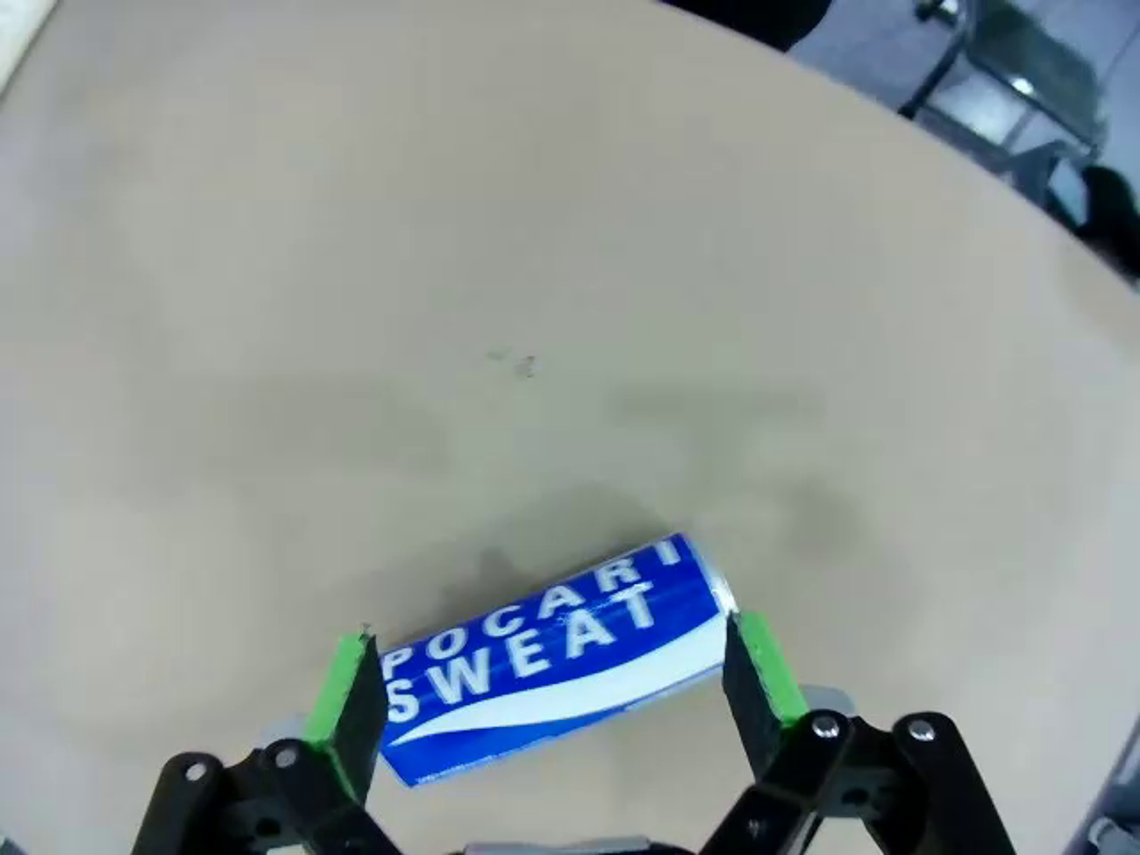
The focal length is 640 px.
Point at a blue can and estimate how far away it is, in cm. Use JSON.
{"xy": [615, 636], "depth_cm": 19.8}
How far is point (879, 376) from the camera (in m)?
0.252
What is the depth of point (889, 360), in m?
0.252
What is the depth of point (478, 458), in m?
0.250
